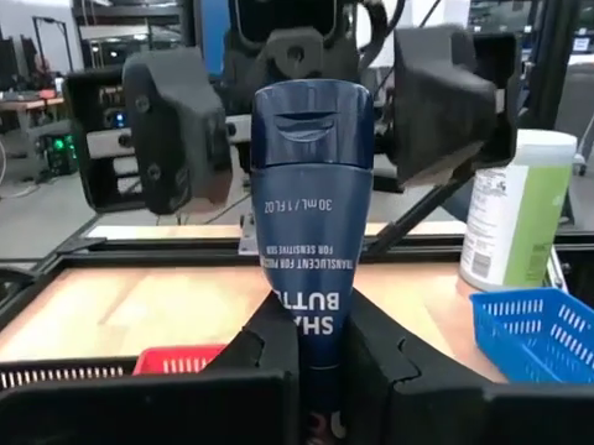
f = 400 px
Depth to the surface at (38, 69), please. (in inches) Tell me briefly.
The surface at (38, 69) has a depth from the camera of 179.2 inches.
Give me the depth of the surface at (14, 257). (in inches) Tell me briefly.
From the viewpoint of this photo, the surface at (14, 257) is 105.2 inches away.
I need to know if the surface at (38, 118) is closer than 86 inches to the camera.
no
